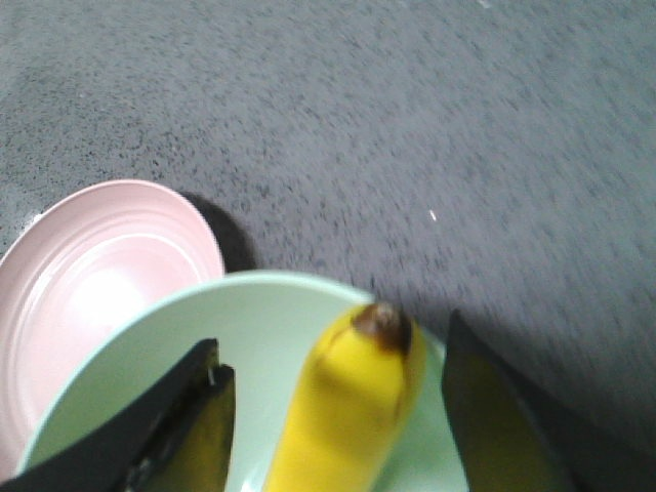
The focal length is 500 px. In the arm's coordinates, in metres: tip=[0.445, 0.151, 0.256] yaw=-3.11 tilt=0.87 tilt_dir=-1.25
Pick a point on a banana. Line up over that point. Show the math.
Banana: pixel (361, 378)
Going straight down, the gripper lands at: (371, 392)
Offset right in the image ≈ -0.002 m
Offset up in the image ≈ 0.003 m
Image right, in the arm's axes = (cos(yaw), sin(yaw)) = (cos(-3.11), sin(-3.11)) = (-1.000, -0.032)
Image up, in the arm's axes = (-sin(yaw), cos(yaw)) = (0.032, -1.000)
Move = offset right × image right + offset up × image up = -0.002 × (-1.000, -0.032) + 0.003 × (0.032, -1.000) = (0.002, -0.003) m
New position = tip + move = (0.445, 0.151) + (0.002, -0.003) = (0.447, 0.148) m
Length of the move = √(0.002² + (-0.003)²) = 0.004 m
Lined up before the move (within 0.02 m)? 0.004 < 0.02, so yes
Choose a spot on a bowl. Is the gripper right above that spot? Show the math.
Bowl: pixel (268, 317)
Going straight down, the gripper lands at: (371, 392)
Offset right in the image ≈ -0.052 m
Offset up in the image ≈ 0.039 m
Image right, in the arm's axes = (cos(yaw), sin(yaw)) = (cos(-3.11), sin(-3.11)) = (-1.000, -0.032)
Image up, in the arm's axes = (-sin(yaw), cos(yaw)) = (0.032, -1.000)
Move = offset right × image right + offset up × image up = -0.052 × (-1.000, -0.032) + 0.039 × (0.032, -1.000) = (0.053, -0.037) m
New position = tip + move = (0.445, 0.151) + (0.053, -0.037) = (0.498, 0.114) m
Length of the move = √(0.053² + (-0.037)²) = 0.065 m
Lined up (within 0.02 m)? 0.065 ≥ 0.02, so no
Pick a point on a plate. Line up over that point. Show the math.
Plate: pixel (121, 243)
Going straight down, the gripper lands at: (371, 392)
Offset right in the image ≈ -0.194 m
Offset up in the image ≈ 0.125 m
Image right, in the arm's axes = (cos(yaw), sin(yaw)) = (cos(-3.11), sin(-3.11)) = (-1.000, -0.032)
Image up, in the arm's axes = (-sin(yaw), cos(yaw)) = (0.032, -1.000)
Move = offset right × image right + offset up × image up = -0.194 × (-1.000, -0.032) + 0.125 × (0.032, -1.000) = (0.198, -0.119) m
New position = tip + move = (0.445, 0.151) + (0.198, -0.119) = (0.643, 0.032) m
Length of the move = √(0.198² + (-0.119)²) = 0.231 m
Lined up before the move (within 0.02 m)? 0.231 ≥ 0.02, so no
